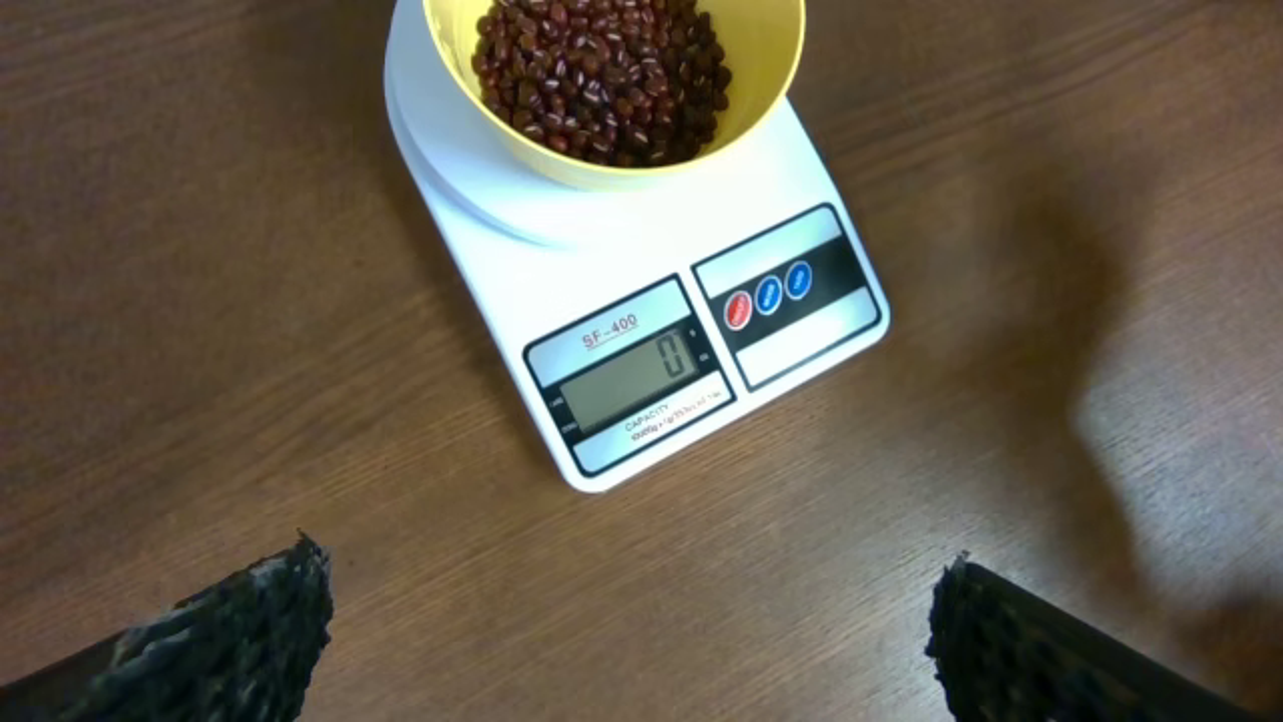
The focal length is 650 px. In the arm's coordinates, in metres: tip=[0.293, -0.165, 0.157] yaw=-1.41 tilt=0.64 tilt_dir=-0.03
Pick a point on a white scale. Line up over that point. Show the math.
White scale: at (678, 293)
Going straight down, the gripper lands at: (581, 516)
Error right in the picture ≈ 0.035 m
Error up in the picture ≈ 0.086 m
Picture right, in the arm's axes = (cos(yaw), sin(yaw)) = (cos(-1.41), sin(-1.41)) = (0.160, -0.987)
Picture up, in the arm's axes = (-sin(yaw), cos(yaw)) = (0.987, 0.160)
Move = error right × picture right + error up × picture up = 0.035 × (0.160, -0.987) + 0.086 × (0.987, 0.160) = (0.090, -0.021) m
Goal = tip + move = (0.293, -0.165) + (0.090, -0.021) = (0.383, -0.186) m
Distance to move = √(0.090² + (-0.021)²) = 0.092 m
Already lined up (within 0.02 m)? 0.092 ≥ 0.02, so no
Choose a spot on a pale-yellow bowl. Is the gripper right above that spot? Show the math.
Pale-yellow bowl: at (764, 41)
Going straight down, the gripper lands at: (581, 516)
Error right in the picture ≈ 0.057 m
Error up in the picture ≈ 0.166 m
Picture right, in the arm's axes = (cos(yaw), sin(yaw)) = (cos(-1.41), sin(-1.41)) = (0.160, -0.987)
Picture up, in the arm's axes = (-sin(yaw), cos(yaw)) = (0.987, 0.160)
Move = error right × picture right + error up × picture up = 0.057 × (0.160, -0.987) + 0.166 × (0.987, 0.160) = (0.173, -0.030) m
Goal = tip + move = (0.293, -0.165) + (0.173, -0.030) = (0.466, -0.195) m
Distance to move = √(0.173² + (-0.030)²) = 0.176 m
Lined up (within 0.02 m)? 0.176 ≥ 0.02, so no
